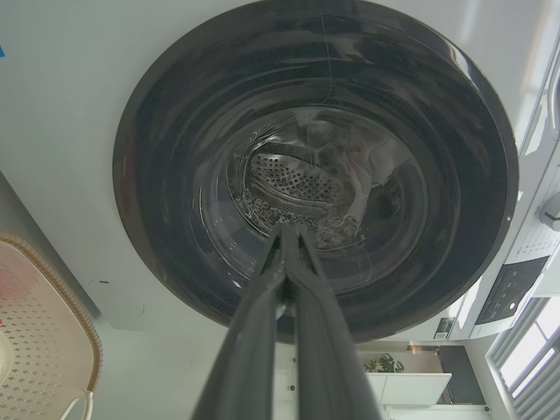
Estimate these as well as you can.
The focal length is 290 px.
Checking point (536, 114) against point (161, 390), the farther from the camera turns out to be point (161, 390).
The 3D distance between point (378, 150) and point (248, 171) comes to 17.3 cm.
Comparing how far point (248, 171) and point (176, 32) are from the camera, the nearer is point (176, 32).
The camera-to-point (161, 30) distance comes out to 28.0 cm.
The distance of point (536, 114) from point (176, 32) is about 37.8 cm.
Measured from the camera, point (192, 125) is 32.1 cm away.
